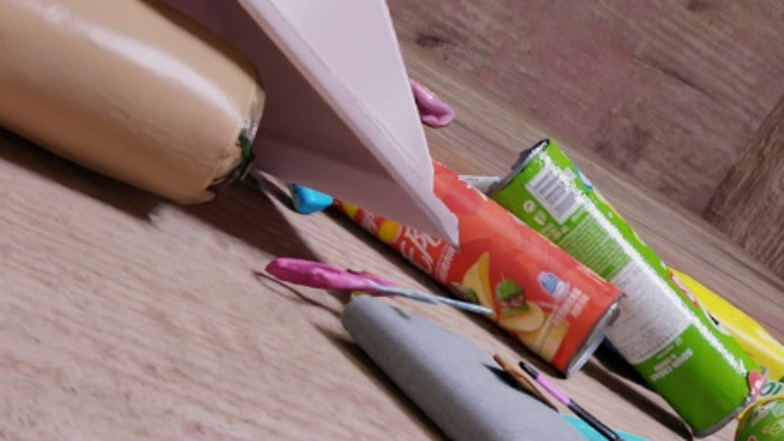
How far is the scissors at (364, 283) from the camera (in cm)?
84.5
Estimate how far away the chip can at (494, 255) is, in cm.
106.6
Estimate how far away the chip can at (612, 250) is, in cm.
111.7
